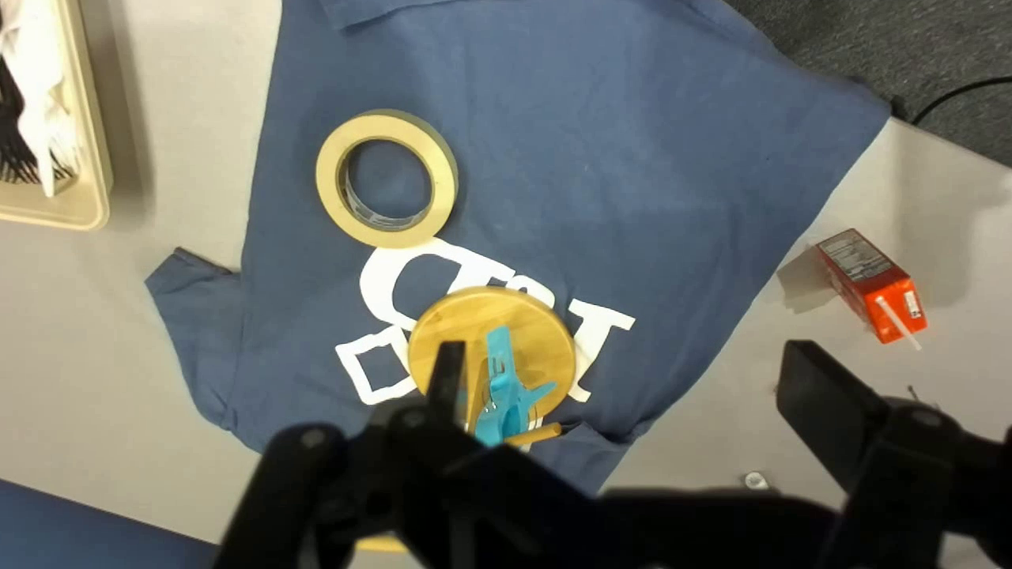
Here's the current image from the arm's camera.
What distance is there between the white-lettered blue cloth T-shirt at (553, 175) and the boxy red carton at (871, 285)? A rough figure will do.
~10 in
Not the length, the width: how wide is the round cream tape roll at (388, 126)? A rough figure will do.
~5 in
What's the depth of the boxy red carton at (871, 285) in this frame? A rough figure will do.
~16 in
